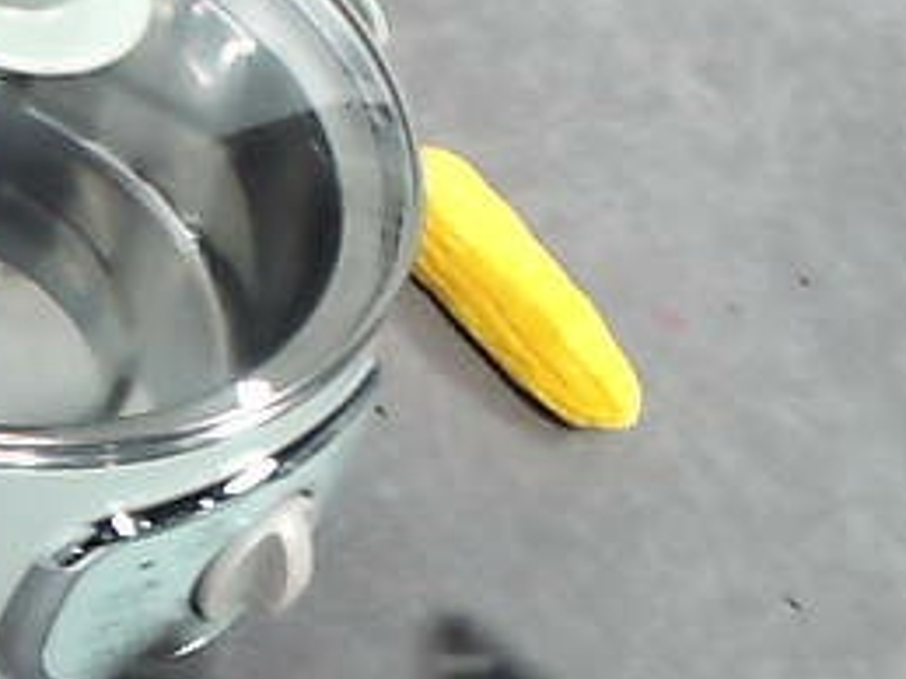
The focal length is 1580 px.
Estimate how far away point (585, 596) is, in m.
0.536
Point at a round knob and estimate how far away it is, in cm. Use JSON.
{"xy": [260, 572], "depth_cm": 38.7}
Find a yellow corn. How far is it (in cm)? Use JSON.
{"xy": [484, 260], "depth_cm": 58.0}
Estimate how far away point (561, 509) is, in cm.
55.8
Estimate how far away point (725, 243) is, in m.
0.698
